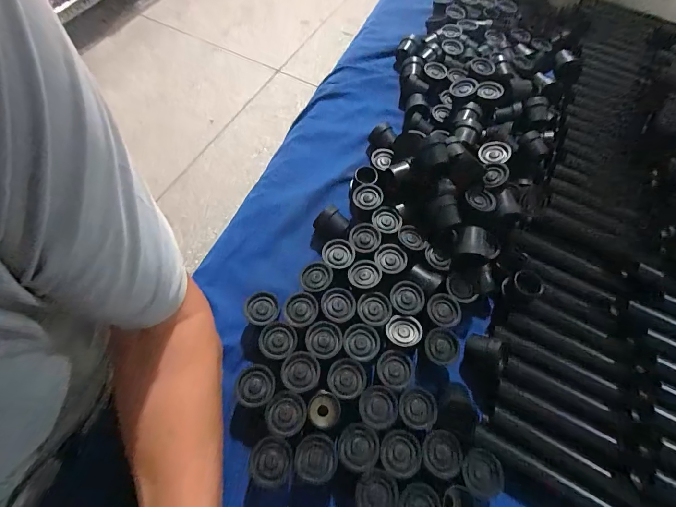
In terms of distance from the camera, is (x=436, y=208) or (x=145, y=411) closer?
(x=145, y=411)

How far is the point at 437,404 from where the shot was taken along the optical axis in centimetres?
30.5

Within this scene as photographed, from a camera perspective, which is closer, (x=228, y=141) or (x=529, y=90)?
(x=529, y=90)

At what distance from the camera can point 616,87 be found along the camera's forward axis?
0.521 m

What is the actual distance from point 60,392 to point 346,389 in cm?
24.9

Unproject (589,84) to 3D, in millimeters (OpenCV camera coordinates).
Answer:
(389, -261, 517)

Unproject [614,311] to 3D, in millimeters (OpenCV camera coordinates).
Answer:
(303, 64, 366)

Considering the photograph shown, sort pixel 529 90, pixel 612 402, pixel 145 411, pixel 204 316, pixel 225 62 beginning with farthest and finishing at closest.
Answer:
pixel 225 62
pixel 529 90
pixel 612 402
pixel 204 316
pixel 145 411

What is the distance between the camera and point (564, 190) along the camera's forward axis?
421 millimetres

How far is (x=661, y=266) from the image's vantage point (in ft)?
1.245

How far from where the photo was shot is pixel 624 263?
39.4cm

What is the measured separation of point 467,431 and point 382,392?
8.2cm

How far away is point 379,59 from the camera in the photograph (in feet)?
1.858

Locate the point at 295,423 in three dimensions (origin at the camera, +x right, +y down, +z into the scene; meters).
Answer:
(-0.037, 0.147, 0.289)

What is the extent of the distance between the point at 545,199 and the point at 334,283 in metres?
0.287

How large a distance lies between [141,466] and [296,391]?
124 mm

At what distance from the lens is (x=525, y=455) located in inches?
12.08

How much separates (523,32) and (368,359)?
634 millimetres

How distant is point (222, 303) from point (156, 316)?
0.106 m

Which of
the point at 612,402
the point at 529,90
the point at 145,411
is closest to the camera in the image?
the point at 145,411

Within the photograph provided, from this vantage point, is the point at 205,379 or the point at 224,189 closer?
the point at 205,379

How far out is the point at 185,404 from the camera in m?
0.258

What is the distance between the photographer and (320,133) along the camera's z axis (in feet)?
1.602
